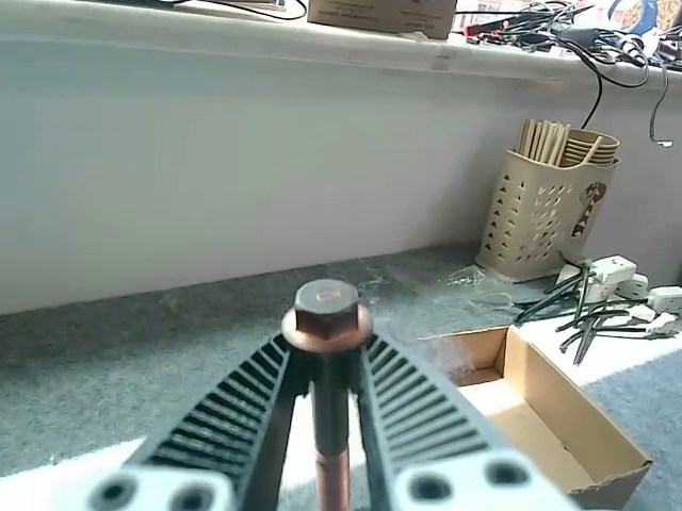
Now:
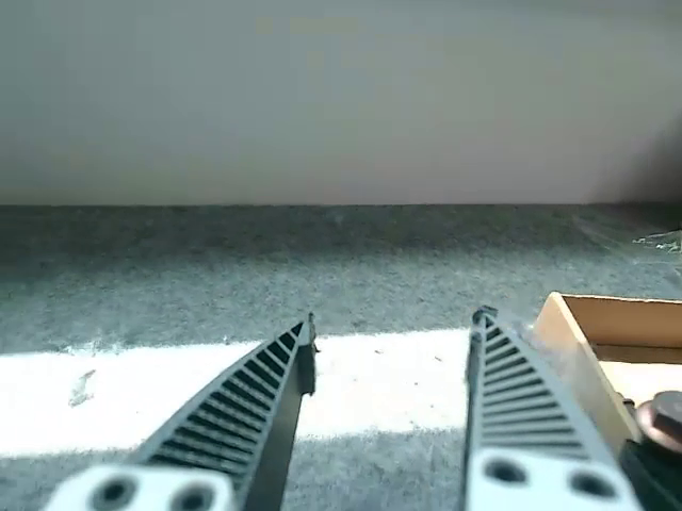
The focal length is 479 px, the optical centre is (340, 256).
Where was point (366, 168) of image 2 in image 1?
[194, 250]
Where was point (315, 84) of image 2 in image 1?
[129, 181]
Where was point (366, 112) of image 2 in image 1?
[185, 200]
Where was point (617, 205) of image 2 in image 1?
[424, 250]
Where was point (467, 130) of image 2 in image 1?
[284, 205]
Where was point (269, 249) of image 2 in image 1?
[98, 348]
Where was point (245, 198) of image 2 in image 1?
[69, 297]
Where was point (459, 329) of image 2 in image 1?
hidden
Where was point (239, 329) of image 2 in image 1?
[68, 443]
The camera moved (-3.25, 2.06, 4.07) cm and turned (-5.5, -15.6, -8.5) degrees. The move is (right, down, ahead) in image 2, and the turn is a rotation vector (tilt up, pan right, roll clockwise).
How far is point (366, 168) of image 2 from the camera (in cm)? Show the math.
Match in image 1: (194, 250)
Lens distortion: small
Corrected for the turn = (194, 250) rotated by (5.5, 15.6, 8.5) degrees = (334, 194)
Shift in x = 334 - 366 = -32 px
Pixels from centre = 334 - 340 = -6 px
Depth = (focal length × move right - pixels from centre × move ahead) / shift = (479 × (-3.25) - (-6) × 4.07) / (-32) = (-1556.75 - (-24.42)) / (-32) = -1532.33 / (-32) = 47.9 cm
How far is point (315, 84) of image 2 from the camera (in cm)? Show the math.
Match in image 1: (129, 181)
Lens distortion: small
Corrected for the turn = (129, 181) rotated by (5.5, 15.6, 8.5) degrees = (284, 121)
Shift in y = 121 - 84 = 37 px
Pixels from centre = 121 - 256 = -135 px
Depth = (focal length × move down - pixels from centre × move ahead) / shift = (479 × 2.06 - (-135) × 4.07) / 37 = (986.74 - (-549.45)) / 37 = 1536.19 / 37 = 41.5 cm
